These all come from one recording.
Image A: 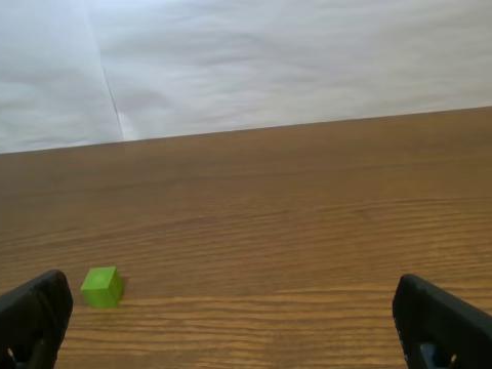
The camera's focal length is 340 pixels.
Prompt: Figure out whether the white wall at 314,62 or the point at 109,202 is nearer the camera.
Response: point at 109,202

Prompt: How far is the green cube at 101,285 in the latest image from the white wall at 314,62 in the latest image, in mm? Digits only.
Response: 484

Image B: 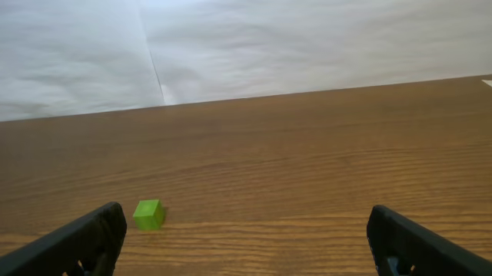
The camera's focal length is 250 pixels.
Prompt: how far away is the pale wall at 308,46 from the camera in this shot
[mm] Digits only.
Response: 576

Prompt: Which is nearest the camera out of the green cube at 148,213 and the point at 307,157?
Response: green cube at 148,213

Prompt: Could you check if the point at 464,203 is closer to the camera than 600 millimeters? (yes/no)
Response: yes

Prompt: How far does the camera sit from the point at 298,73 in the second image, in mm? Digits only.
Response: 612

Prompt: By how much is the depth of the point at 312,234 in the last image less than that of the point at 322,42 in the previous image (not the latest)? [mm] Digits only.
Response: 280

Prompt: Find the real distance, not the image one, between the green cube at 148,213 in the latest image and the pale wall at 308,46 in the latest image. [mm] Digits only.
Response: 484

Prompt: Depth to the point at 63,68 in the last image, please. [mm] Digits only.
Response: 614

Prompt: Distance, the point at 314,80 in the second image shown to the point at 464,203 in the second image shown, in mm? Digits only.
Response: 403

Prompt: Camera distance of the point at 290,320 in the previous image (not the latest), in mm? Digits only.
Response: 286

